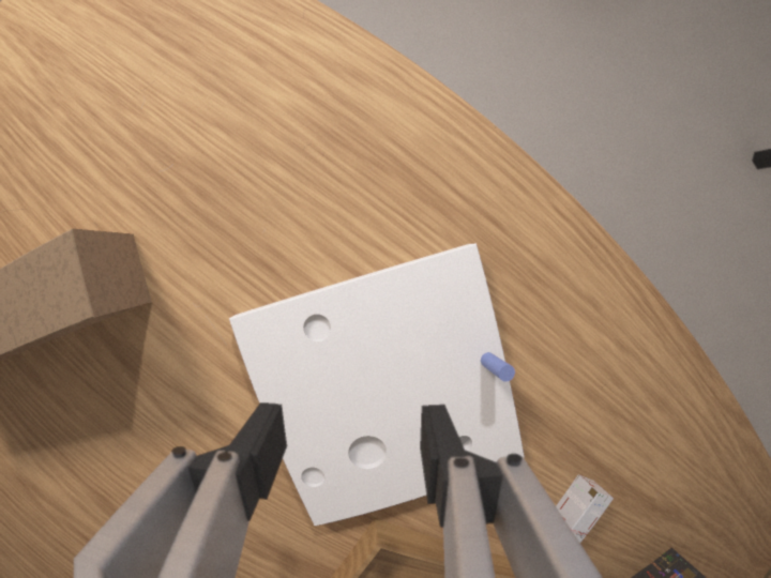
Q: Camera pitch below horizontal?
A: 82 deg.
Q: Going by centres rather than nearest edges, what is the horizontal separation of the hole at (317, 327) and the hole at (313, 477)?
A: 10.2 cm.
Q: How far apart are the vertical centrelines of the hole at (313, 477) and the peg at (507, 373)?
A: 13.8 cm.
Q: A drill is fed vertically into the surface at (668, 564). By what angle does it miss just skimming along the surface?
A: 0 deg.
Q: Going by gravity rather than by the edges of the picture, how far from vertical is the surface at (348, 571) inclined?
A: 1 deg.
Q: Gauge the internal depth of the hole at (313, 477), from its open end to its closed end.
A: 0.4 cm.
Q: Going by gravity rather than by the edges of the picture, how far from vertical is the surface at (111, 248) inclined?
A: 0 deg.
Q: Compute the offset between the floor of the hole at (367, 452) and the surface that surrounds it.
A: 0.6 cm.
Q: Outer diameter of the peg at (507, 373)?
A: 1.0 cm.
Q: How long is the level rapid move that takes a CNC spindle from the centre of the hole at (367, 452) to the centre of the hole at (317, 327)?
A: 8.8 cm.
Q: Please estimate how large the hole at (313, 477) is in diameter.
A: 1.6 cm.
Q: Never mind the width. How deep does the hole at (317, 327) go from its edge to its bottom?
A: 0.4 cm.
